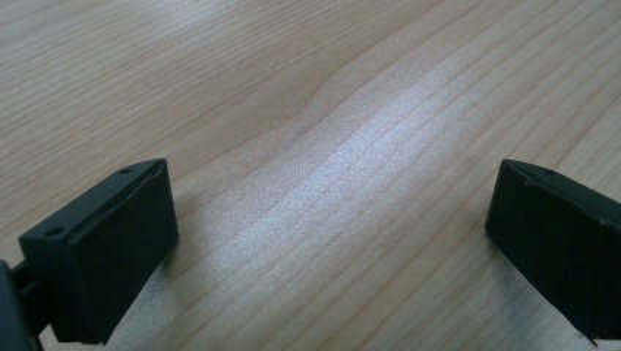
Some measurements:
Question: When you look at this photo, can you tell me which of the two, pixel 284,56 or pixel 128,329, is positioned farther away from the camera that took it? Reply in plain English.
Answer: Pixel 284,56 is further away.

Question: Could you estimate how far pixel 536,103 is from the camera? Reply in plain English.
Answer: Roughly 115 mm from the viewpoint.

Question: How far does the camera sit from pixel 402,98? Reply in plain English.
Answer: I'd say 115 mm.

